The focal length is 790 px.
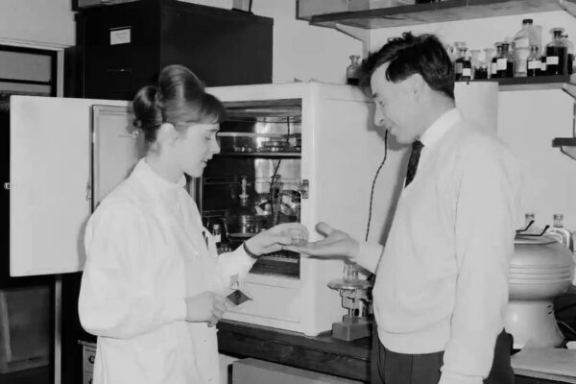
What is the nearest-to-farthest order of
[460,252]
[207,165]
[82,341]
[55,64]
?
[460,252], [207,165], [82,341], [55,64]

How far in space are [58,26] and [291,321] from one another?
263 cm

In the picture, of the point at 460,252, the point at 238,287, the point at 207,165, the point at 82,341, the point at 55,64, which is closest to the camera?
the point at 460,252

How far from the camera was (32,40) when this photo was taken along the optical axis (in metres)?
4.23

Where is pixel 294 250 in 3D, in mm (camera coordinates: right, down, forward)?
(17, 154, 2109)

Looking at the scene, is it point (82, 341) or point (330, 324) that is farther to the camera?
point (82, 341)

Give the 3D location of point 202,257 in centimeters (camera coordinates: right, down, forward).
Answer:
(-21, 16, 193)

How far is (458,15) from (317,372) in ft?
4.24

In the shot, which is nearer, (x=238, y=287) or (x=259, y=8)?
(x=238, y=287)

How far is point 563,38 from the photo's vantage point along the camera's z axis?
8.04 ft

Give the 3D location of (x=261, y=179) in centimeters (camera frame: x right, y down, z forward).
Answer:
(-10, -5, 296)

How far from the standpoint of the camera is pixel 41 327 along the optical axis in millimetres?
4840

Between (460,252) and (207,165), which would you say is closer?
(460,252)

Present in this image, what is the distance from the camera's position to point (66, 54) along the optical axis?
4.43 meters

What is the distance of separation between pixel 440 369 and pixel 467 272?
0.72 ft

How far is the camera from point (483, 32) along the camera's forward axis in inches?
108

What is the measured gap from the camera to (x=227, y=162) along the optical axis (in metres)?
2.84

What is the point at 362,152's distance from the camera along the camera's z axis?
2.47 meters

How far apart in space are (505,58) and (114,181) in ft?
4.49

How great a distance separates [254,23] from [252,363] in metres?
1.43

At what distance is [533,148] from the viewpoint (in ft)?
8.67

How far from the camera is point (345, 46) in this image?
3248mm

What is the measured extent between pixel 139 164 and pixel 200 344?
45 cm
